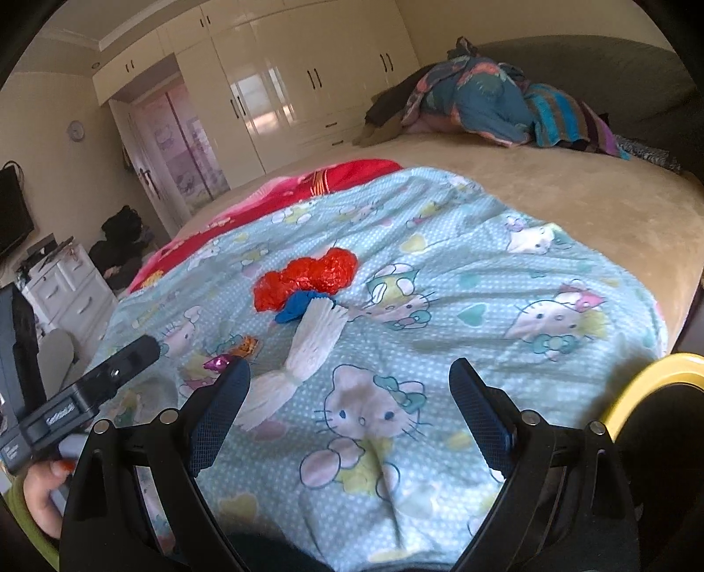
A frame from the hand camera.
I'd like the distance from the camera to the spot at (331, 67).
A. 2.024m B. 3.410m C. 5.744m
A

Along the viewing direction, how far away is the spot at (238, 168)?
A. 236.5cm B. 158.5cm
A

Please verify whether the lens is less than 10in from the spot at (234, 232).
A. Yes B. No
B

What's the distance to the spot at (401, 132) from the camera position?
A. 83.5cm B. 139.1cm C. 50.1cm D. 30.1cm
B

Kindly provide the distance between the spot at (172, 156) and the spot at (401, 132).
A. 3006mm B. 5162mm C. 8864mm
A

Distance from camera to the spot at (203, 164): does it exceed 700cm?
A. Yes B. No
B

